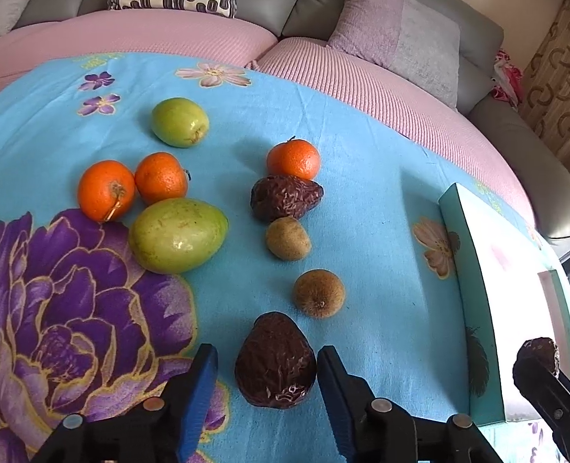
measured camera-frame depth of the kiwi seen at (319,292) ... 13.4 centimetres
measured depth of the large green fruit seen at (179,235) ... 11.8 centimetres
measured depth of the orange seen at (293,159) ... 19.0 centimetres
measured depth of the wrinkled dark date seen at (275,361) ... 9.8 centimetres
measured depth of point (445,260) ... 22.1 centimetres
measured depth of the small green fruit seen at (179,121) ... 18.2 centimetres
